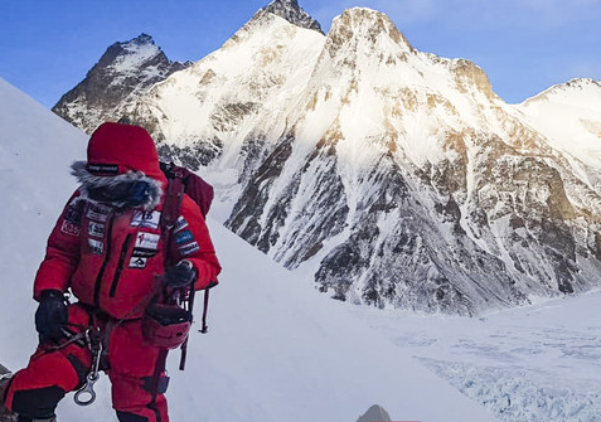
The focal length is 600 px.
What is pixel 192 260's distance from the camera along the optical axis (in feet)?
12.7

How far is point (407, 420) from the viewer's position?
6.37m

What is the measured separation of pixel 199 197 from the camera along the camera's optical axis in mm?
4296

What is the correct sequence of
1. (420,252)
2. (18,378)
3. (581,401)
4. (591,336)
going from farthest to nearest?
(420,252)
(591,336)
(581,401)
(18,378)

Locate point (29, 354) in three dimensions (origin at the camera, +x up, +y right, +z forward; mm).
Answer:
(-1427, -2688, 5871)

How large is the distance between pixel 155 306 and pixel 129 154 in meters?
1.05

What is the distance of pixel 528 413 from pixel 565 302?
5980 centimetres

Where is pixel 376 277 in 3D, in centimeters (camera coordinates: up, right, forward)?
(-794, 897, 7054)

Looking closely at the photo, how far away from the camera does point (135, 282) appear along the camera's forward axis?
12.8ft

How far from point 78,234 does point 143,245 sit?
0.48 metres

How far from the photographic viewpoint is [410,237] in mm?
73825

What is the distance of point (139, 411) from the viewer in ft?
12.7

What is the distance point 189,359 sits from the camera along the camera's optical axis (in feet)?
21.3

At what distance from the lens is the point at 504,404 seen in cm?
1693

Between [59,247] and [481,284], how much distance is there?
240 ft

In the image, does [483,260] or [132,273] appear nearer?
[132,273]

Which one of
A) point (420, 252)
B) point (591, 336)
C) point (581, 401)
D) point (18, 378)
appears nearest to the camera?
point (18, 378)

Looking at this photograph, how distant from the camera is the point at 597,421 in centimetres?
1554

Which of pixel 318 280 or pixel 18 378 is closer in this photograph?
pixel 18 378

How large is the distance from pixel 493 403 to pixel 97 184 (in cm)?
1590

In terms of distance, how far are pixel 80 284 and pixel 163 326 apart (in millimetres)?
669

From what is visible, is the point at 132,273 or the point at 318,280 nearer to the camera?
the point at 132,273

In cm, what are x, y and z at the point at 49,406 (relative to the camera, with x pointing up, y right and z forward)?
(-122, -156, 368)
